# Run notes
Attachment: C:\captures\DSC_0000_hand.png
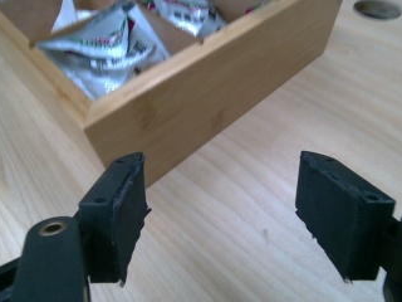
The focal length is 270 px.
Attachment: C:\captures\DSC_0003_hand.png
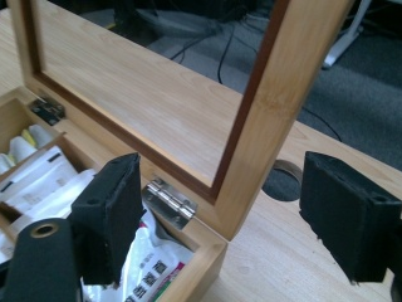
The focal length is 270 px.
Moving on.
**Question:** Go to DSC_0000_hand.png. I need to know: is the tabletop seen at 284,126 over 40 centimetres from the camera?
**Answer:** No

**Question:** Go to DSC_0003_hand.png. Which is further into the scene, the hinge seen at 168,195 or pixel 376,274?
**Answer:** The hinge seen at 168,195

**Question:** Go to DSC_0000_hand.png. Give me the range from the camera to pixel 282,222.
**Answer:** About 16.5 centimetres

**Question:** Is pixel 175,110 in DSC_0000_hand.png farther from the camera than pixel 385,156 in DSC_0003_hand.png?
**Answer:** No

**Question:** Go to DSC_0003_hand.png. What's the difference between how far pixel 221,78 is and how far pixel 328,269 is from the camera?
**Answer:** About 118.8 centimetres

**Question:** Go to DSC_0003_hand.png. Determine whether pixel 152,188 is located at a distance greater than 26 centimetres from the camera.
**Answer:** No

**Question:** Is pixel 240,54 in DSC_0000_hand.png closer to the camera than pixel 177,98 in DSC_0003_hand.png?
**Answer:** Yes

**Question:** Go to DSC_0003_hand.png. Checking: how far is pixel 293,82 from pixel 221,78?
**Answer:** About 135.2 centimetres

